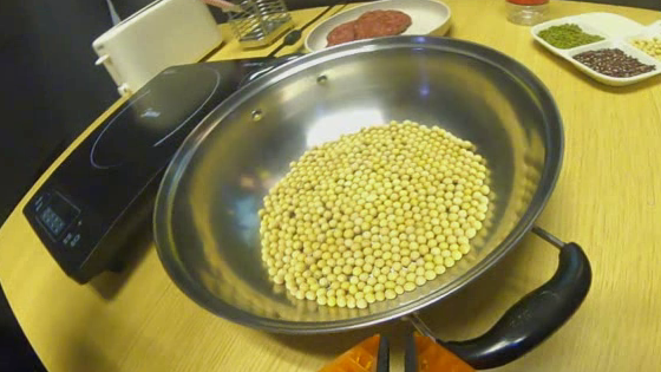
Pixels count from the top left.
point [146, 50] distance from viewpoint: 54.3 cm
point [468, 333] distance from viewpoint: 17.9 cm
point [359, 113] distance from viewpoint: 31.2 cm
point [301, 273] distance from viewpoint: 23.3 cm
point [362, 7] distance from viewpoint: 53.9 cm
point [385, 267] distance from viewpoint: 21.7 cm
